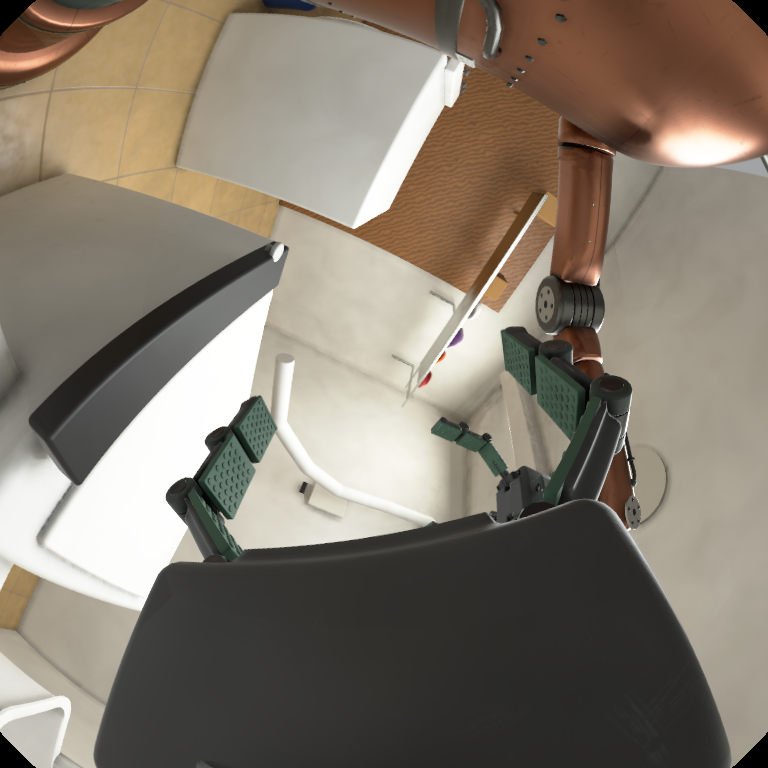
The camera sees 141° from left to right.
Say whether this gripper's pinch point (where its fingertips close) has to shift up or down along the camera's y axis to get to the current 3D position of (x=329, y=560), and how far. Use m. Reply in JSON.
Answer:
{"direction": "down", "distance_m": 0.031}

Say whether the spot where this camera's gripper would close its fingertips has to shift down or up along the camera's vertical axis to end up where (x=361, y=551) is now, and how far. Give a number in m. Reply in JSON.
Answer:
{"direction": "down", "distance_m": 0.031}

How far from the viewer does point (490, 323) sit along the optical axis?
262.3 centimetres

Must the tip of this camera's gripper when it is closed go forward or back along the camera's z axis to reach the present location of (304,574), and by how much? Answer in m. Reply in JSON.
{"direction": "back", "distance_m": 0.128}

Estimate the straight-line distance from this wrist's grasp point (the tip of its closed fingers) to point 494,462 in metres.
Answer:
0.291

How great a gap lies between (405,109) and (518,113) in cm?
152.6

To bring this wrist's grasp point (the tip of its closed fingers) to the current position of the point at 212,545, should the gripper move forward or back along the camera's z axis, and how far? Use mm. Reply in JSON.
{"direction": "back", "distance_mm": 96}

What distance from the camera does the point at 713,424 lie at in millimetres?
796

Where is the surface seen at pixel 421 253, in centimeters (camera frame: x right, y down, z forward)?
(29.8, -103.7, 232.5)

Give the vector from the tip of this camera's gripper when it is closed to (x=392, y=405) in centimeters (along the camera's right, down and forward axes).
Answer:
(8.4, 21.1, 287.6)

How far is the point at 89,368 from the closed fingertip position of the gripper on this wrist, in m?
0.240

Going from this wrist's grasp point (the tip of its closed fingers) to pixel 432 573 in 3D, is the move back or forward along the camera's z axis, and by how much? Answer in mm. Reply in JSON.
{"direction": "back", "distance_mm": 132}

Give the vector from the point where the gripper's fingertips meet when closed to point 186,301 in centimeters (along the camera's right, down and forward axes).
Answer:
(-20.9, -8.7, 10.8)

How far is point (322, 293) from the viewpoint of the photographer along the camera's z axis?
2736 mm

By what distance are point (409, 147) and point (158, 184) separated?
1139 mm

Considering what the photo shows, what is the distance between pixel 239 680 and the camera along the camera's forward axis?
0.026m

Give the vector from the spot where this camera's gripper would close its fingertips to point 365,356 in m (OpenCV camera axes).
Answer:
(-0.181, -0.271, 2.907)

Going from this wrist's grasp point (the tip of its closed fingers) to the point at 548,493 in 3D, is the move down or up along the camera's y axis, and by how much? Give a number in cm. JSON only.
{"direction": "down", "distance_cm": 2.7}

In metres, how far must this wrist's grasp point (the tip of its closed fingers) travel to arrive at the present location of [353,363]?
3.007

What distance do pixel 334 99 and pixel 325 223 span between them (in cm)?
163.2
